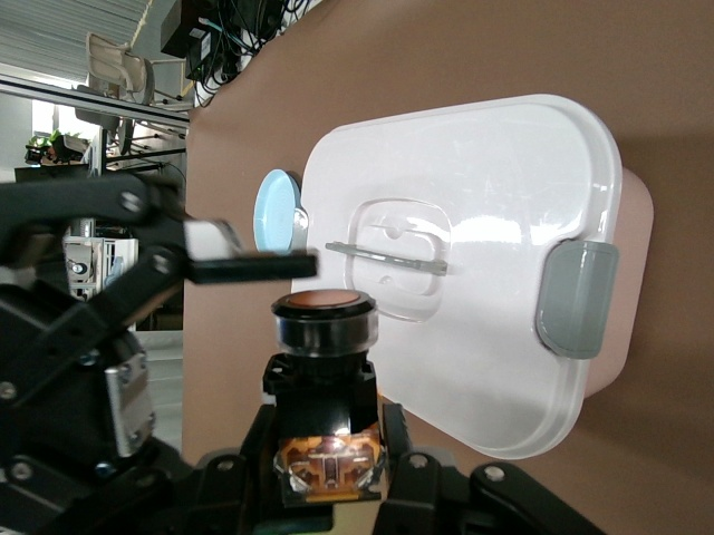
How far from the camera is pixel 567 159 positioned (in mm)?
250

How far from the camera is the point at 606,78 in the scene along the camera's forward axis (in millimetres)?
376

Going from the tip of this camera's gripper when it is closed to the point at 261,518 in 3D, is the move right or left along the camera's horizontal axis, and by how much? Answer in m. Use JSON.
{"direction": "left", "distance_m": 0.019}

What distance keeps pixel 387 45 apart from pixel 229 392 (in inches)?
34.19

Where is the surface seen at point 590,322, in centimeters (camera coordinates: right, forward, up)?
(13.0, 24.1, -3.0)

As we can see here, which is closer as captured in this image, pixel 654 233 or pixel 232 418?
pixel 654 233

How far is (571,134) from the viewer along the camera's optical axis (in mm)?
249

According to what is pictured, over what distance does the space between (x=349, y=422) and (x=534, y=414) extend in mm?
175

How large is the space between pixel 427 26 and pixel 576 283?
1.460 feet

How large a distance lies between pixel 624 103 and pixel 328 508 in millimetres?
395

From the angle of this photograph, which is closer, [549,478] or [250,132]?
[549,478]

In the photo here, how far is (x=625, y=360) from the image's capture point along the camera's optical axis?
0.34 m

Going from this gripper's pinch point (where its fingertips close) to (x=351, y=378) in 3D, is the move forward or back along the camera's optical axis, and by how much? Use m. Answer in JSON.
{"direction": "back", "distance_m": 0.030}

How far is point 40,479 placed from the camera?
0.13m

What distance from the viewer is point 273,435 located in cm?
14.3

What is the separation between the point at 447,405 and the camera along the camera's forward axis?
1.041 feet

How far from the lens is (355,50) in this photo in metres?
0.68

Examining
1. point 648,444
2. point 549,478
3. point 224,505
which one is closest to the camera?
point 224,505

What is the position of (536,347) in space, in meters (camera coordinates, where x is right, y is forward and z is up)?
(0.108, 0.262, -0.048)

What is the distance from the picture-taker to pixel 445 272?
323 mm

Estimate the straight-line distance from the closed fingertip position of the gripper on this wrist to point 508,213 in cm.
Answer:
18.5

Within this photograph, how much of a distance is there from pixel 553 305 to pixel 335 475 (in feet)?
0.58

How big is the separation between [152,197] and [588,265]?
0.721ft

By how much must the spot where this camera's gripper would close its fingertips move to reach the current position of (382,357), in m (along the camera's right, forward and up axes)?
(0.030, 0.215, -0.017)

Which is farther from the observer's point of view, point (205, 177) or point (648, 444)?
point (205, 177)

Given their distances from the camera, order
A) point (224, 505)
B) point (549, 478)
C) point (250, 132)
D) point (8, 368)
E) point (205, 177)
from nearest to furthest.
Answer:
point (224, 505) < point (8, 368) < point (549, 478) < point (250, 132) < point (205, 177)

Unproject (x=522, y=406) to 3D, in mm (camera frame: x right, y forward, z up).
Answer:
(102, 268, -86)
